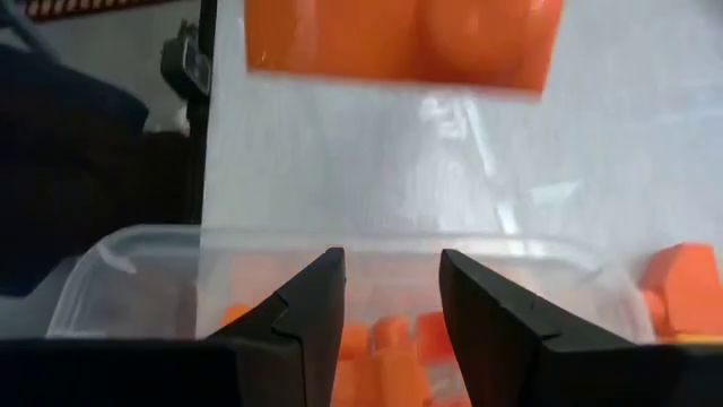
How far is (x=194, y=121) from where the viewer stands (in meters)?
0.38

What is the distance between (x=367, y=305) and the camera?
0.30 metres

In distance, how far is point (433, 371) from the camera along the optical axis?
26.8 centimetres

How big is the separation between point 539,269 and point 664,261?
8.6 cm

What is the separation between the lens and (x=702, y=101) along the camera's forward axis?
0.34 m

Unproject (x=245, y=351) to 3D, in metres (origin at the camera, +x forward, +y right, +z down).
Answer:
(0.034, -0.011, 0.014)

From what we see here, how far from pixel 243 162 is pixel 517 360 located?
1.099ft

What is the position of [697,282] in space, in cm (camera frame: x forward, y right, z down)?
(25.4, 23.7, 5.5)

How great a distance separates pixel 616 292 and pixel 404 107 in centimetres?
24.2

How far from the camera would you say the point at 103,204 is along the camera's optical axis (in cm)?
59.0

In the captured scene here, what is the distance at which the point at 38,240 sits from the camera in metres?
0.63

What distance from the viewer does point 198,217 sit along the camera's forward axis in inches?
13.47

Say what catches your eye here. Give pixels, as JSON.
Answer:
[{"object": "held block", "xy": [402, 41]}]

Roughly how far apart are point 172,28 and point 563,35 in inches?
67.36

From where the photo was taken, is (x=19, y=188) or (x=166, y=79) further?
(x=19, y=188)

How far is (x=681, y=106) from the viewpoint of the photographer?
0.34 meters

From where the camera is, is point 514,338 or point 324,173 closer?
point 514,338

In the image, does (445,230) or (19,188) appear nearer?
(445,230)
